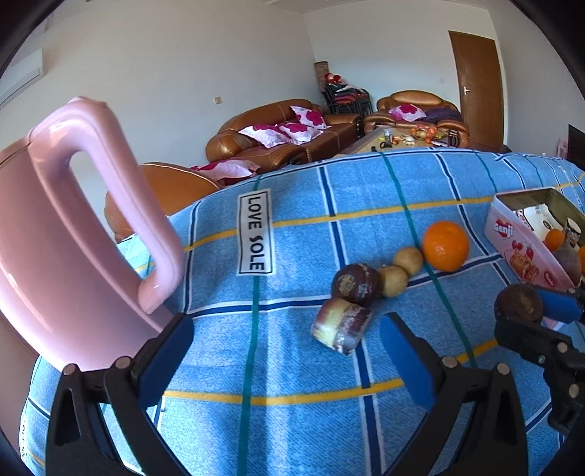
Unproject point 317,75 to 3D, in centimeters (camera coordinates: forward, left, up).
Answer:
(326.8, -60.5, 331.4)

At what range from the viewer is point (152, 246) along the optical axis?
13.3 centimetres

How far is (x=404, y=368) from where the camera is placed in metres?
0.076

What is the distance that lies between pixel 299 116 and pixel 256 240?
284.7cm

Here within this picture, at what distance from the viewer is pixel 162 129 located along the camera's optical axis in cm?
167.8

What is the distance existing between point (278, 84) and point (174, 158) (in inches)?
78.46

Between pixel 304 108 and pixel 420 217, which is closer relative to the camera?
pixel 420 217

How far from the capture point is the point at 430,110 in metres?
2.308

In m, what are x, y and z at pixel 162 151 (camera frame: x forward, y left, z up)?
(1.751, 1.184, 0.944)

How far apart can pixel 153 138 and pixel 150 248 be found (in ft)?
7.080

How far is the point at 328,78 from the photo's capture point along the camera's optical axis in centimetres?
296.6

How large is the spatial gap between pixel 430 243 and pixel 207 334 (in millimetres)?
206

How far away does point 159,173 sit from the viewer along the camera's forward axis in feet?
2.761

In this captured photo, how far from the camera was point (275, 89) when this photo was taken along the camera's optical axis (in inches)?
103.09

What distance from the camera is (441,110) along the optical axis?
218.2 centimetres

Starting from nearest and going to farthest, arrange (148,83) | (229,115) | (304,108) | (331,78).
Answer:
1. (148,83)
2. (229,115)
3. (304,108)
4. (331,78)

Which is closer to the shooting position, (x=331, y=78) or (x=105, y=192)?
(x=105, y=192)
